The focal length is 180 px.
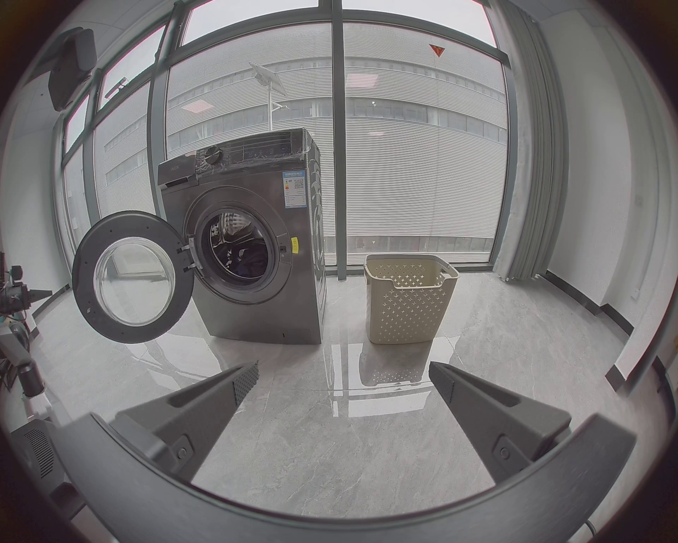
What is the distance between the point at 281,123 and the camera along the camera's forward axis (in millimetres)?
991

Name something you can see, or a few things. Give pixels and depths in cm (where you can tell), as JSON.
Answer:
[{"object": "machine", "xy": [247, 240]}, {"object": "basket", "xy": [410, 297], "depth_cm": 67.2}, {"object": "curtain", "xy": [530, 142]}]

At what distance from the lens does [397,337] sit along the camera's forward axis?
0.767 metres

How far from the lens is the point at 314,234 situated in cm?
62.8

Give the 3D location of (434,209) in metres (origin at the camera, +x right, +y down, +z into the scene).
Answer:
(0.722, -0.469, 1.266)

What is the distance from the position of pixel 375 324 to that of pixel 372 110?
4.101 feet

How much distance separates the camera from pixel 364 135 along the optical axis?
1001mm

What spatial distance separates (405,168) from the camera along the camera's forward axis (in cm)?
111.4

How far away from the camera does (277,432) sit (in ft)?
1.480

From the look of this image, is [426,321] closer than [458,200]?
Yes

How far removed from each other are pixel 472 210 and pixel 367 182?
0.929m

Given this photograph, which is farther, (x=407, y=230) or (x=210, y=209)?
(x=407, y=230)

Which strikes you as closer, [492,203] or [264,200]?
[264,200]

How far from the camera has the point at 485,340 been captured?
0.743m

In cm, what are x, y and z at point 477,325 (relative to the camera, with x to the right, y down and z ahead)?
(77.0, 30.3, 85.7)

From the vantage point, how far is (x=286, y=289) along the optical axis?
66.2 cm

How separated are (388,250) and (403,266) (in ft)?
1.823

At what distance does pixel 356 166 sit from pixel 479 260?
1.430m
